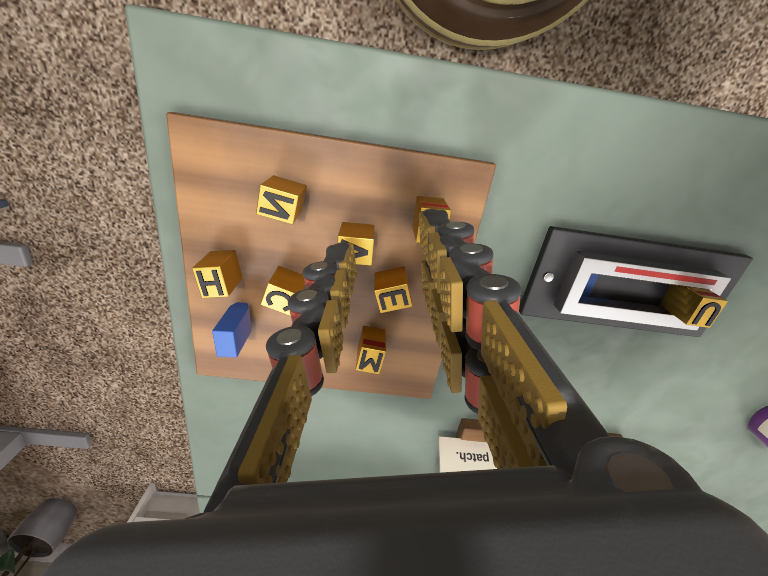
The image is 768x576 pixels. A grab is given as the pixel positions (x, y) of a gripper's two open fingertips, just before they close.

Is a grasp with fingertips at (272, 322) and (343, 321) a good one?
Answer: No

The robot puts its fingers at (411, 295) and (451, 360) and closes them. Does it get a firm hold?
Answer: No

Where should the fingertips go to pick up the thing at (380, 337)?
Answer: [[345, 340], [397, 345]]

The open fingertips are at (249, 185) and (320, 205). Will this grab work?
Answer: Yes

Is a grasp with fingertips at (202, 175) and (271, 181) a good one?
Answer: No

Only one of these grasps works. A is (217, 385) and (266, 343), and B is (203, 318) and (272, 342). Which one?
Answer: B

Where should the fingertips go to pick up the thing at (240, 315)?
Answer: [[215, 319], [264, 321]]

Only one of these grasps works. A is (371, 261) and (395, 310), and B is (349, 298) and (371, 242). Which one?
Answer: A

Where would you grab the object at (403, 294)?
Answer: [[362, 290], [423, 277]]

